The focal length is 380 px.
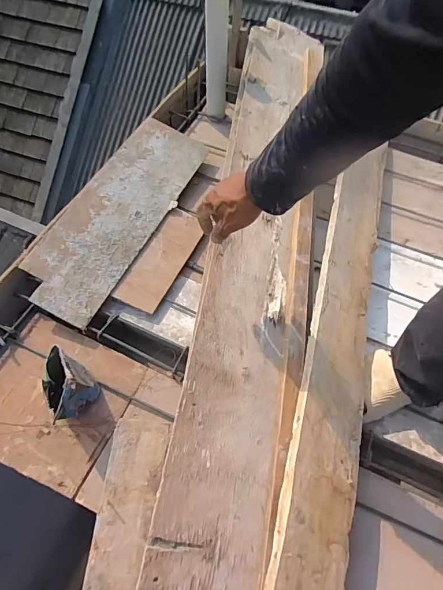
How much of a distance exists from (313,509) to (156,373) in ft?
1.358

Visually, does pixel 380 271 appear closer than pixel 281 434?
No

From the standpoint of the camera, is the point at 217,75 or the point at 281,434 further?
the point at 217,75

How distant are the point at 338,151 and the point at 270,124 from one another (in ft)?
2.227

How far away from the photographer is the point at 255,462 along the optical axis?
62.4 centimetres

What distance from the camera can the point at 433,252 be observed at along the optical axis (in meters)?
1.064

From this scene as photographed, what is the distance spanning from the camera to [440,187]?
1144 millimetres

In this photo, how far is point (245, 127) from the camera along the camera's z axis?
953 mm

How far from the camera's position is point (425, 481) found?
82.9cm

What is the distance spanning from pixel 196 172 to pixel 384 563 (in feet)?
3.272

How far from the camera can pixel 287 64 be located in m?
1.132

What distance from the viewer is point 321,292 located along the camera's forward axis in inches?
29.72

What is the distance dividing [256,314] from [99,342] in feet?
1.261

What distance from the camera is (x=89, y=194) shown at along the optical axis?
96.6 cm

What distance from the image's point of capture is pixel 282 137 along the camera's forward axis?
0.422 meters

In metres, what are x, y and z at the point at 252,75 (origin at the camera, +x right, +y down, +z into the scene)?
(0.086, -0.620, 1.056)

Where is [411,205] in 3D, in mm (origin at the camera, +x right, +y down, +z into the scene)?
(546, -261, 1110)

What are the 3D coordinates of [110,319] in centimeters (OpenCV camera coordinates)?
(-26.1, 5.6, 86.6)

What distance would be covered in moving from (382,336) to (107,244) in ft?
2.329

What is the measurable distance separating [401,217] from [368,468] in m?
0.689

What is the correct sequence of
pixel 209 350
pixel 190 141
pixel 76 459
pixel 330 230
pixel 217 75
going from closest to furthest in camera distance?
pixel 209 350 < pixel 76 459 < pixel 330 230 < pixel 190 141 < pixel 217 75

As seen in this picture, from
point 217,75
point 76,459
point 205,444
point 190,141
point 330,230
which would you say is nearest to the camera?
point 205,444

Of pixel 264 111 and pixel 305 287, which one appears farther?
pixel 264 111
